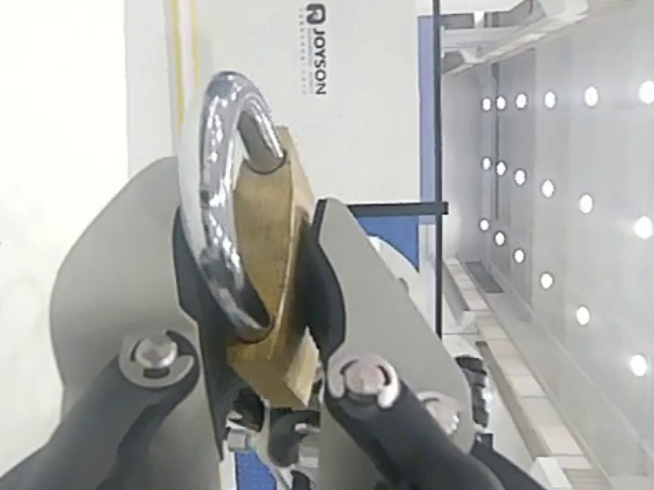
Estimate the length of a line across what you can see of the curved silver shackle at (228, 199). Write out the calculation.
Actual size ≈ 3.9 cm
Endpoints: (220, 308), (238, 73)
Size in the image = sqrt((238 - 220)^2 + (308 - 73)^2) = 236 px
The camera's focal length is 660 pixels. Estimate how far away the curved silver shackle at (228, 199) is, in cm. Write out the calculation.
Distance from the camera = focal length * actual size / size in the image = 660 * 3.9 / 236 = 10.9 cm
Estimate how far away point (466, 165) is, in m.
7.10
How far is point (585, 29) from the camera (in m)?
6.15
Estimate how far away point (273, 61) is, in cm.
294.2
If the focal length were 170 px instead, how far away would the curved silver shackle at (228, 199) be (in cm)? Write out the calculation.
Distance from the camera = focal length * actual size / size in the image = 170 * 3.9 / 236 = 2.8 cm
